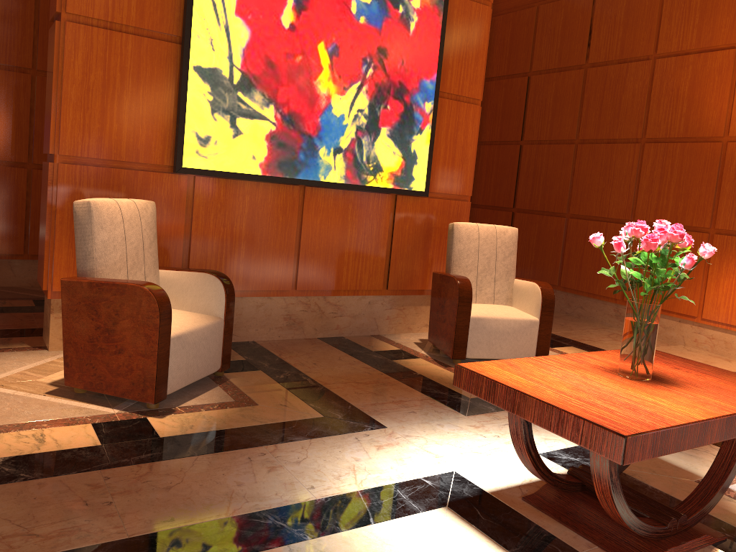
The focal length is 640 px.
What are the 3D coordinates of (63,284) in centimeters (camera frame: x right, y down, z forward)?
(-147, 17, 309)

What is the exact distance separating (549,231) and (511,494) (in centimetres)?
501

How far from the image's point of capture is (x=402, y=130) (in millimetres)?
4842

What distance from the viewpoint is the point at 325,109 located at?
447 cm

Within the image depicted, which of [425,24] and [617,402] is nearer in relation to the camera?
[617,402]

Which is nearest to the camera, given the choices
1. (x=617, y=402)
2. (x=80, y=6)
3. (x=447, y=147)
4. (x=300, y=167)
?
(x=617, y=402)

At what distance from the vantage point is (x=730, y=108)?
18.1 feet

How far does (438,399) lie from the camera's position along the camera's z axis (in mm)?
3609

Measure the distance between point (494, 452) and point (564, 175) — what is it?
4.70m

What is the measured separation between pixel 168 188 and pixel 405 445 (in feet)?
7.30

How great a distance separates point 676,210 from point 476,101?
87.0 inches

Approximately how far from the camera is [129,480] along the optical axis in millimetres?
2331

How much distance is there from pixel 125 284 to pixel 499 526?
6.37 ft

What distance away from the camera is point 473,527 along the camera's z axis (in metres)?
2.23

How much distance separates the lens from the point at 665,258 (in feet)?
7.52

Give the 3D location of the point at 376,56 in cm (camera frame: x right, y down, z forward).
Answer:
(6, -141, 463)

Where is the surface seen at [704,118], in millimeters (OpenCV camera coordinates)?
(3007, -1175, 5687)

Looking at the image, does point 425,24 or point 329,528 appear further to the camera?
point 425,24

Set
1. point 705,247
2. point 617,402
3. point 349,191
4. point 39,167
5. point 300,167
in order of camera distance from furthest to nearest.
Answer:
point 39,167
point 349,191
point 300,167
point 705,247
point 617,402

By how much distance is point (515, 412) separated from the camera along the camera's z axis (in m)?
2.08

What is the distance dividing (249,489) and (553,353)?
10.8 ft

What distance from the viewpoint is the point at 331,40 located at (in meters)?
4.43

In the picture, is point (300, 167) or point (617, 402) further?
point (300, 167)
